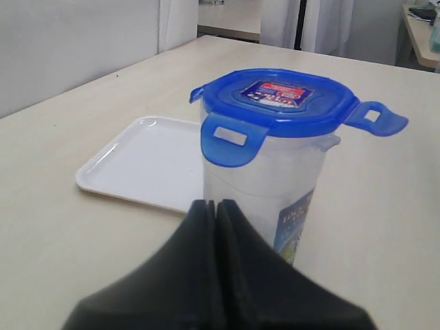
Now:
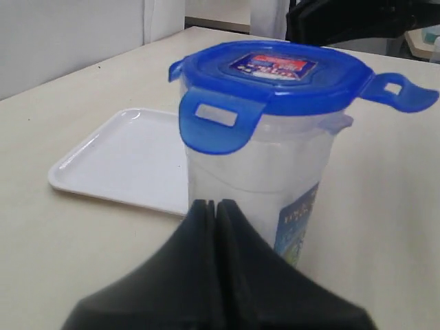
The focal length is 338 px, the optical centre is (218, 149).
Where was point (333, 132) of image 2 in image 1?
[323, 149]
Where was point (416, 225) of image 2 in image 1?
[409, 229]
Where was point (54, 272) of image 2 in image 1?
[84, 262]
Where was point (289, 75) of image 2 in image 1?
[289, 102]
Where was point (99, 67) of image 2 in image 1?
[117, 76]
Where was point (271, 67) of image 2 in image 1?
[275, 95]
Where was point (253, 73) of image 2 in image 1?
[260, 101]
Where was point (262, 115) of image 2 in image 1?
[266, 136]
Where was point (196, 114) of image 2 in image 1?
[214, 135]
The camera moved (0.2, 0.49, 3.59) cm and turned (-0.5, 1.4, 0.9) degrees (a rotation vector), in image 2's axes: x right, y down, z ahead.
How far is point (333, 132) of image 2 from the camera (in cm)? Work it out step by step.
Same point in image 1: (323, 149)
Lens distortion: small
With the camera's turn undone = (323, 149) rotated by (0.5, -1.4, -0.9) degrees = (314, 144)
Disparity in x = 314 - 333 = -19 px
Pixels from centre = 314 - 218 = 96 px
Depth = (focal length * move right - pixels from centre * move ahead) / disparity = (338 * 0.2 - 96 * 3.59) / (-19) = (67.6 - 344.64) / (-19) = -277.04 / (-19) = 14.6 cm
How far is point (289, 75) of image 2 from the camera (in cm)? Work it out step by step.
Same point in image 1: (289, 102)
Lens distortion: small
With the camera's turn undone = (289, 102) rotated by (0.5, -1.4, -0.9) degrees = (280, 98)
Disparity in y = 98 - 75 = 23 px
Pixels from centre = 98 - 149 = -51 px
Depth = (focal length * move down - pixels from centre * move ahead) / disparity = (338 * 0.49 - (-51) * 3.59) / 23 = (165.62 - (-183.09)) / 23 = 348.71 / 23 = 15.2 cm
